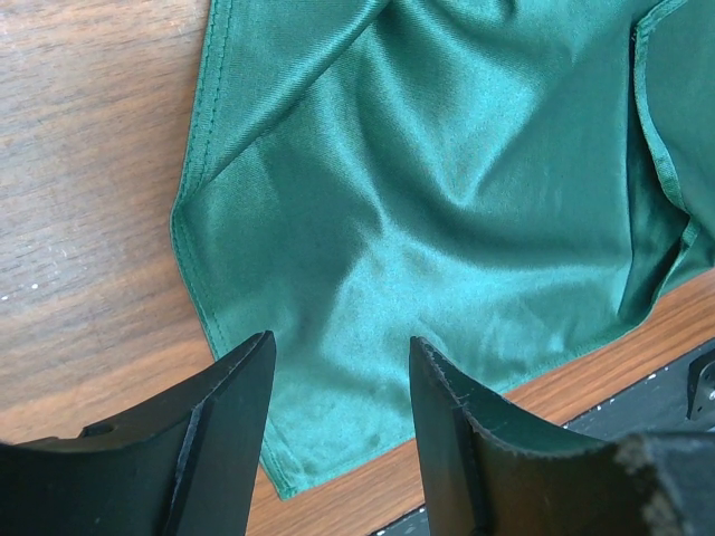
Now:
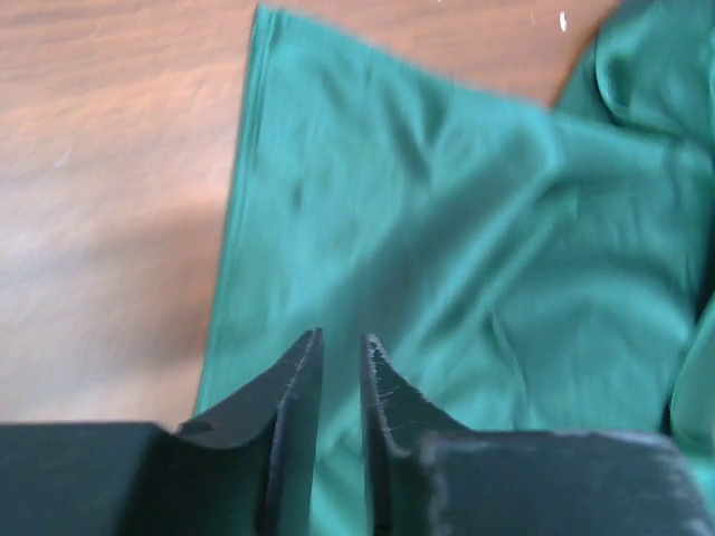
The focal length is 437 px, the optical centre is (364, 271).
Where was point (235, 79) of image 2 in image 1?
out of view
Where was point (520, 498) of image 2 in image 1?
on the gripper
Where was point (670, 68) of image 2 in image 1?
out of view
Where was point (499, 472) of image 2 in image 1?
on the gripper
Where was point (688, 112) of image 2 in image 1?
out of view
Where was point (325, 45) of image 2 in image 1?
out of view
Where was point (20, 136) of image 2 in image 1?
out of view
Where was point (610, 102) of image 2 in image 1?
out of view
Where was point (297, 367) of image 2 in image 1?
on the gripper
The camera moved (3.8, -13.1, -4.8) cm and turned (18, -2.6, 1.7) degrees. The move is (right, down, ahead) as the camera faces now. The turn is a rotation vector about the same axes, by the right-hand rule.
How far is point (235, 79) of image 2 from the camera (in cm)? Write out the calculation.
In image 1: out of view, so can't triangulate
Depth by eye ≈ 20.0 cm
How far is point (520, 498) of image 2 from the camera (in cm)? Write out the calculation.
In image 1: it moves with the camera, so can't triangulate
Depth by eye ≈ 3.0 cm
